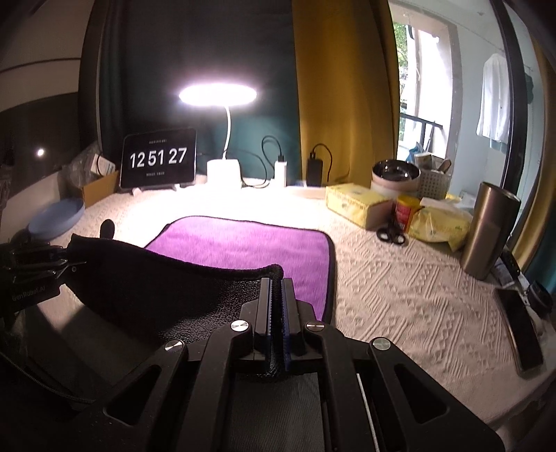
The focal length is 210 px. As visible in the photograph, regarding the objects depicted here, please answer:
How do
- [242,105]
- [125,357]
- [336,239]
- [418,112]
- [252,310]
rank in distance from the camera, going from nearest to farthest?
[252,310], [125,357], [336,239], [242,105], [418,112]

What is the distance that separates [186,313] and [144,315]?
1.80 inches

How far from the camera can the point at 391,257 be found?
0.309m

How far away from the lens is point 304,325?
0.078m

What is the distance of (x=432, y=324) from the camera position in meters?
0.183

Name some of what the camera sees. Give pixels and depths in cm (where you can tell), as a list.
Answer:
- phone (519, 330)
- steel tumbler (487, 233)
- metal bowl (395, 173): 44.2 cm

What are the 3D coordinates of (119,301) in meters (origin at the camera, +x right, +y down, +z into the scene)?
(-0.148, 0.071, 0.153)

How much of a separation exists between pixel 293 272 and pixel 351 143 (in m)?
0.386

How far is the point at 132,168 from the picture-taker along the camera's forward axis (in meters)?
0.525

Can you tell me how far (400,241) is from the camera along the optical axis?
1.146 feet

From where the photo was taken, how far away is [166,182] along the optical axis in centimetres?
55.2

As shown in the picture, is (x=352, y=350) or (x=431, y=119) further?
(x=431, y=119)

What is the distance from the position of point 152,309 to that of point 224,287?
71 mm

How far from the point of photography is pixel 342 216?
0.433 meters

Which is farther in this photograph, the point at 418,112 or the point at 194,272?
the point at 418,112

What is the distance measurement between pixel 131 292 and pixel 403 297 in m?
0.306

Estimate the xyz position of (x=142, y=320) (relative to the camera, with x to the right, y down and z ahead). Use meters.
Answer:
(-0.118, 0.082, 0.149)

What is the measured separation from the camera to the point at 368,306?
225 mm
